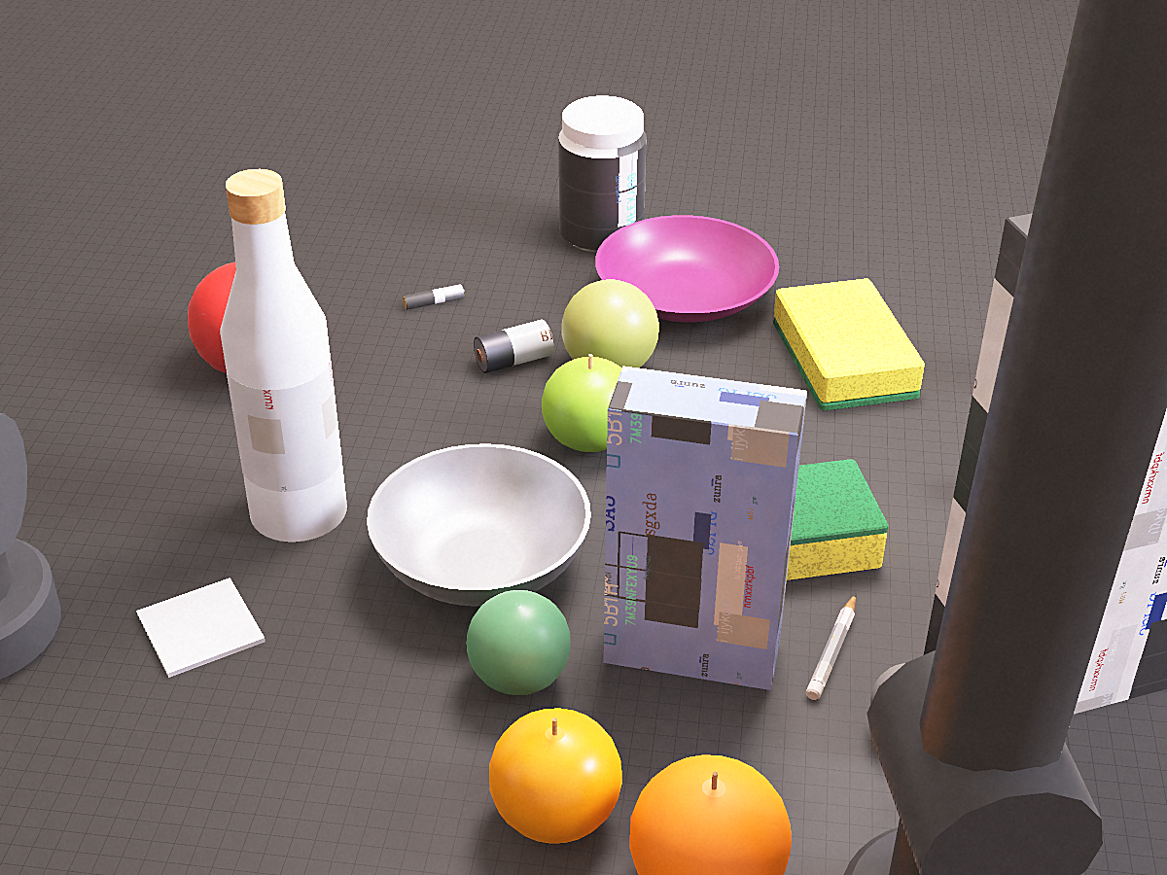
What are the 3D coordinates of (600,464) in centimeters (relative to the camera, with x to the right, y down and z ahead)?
(1.1, 1.7, 105.5)

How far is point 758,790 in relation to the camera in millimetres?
761

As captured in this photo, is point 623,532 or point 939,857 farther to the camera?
point 623,532

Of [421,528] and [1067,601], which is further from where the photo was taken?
[421,528]

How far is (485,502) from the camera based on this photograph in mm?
1009

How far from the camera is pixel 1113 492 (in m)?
0.56

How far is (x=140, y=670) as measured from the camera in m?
0.91

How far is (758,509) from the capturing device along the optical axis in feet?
2.70

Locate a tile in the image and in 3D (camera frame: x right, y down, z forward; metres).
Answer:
[199,627], at (-0.219, 0.108, 0.932)

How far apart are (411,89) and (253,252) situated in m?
0.63

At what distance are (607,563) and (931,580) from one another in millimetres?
219

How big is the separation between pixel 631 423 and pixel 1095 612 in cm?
27.2

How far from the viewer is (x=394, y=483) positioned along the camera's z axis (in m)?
0.98

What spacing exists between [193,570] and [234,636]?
6.8 centimetres

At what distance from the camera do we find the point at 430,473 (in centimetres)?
100.1

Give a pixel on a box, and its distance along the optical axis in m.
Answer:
[699,523], 0.837 m

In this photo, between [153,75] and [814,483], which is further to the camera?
[153,75]

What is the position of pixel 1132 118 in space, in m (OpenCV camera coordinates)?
(0.160, -0.093, 0.478)

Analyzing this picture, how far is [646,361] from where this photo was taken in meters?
1.12
